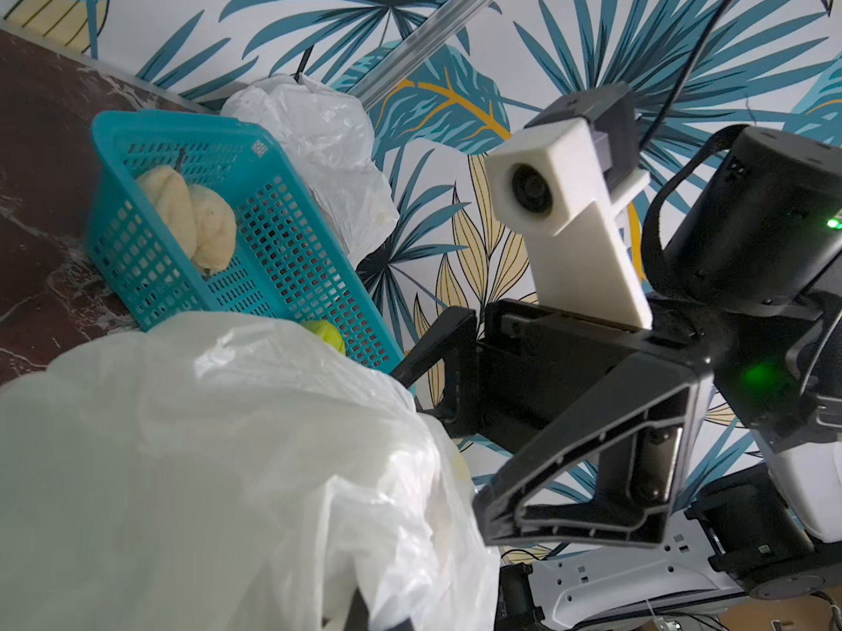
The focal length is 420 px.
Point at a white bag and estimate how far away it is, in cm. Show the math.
Pixel: (316, 120)
Endpoints: (265, 79), (393, 226)
Span in the image = √((393 − 265)² + (226 − 79)²) = 195 px
Physical span ≈ 28.7 cm
Depth = focal length × physical span / span in the image = 420 × 28.7 / 195 = 61.8 cm
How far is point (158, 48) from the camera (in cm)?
51.5
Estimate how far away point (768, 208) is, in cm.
16.9
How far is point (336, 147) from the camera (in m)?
0.665
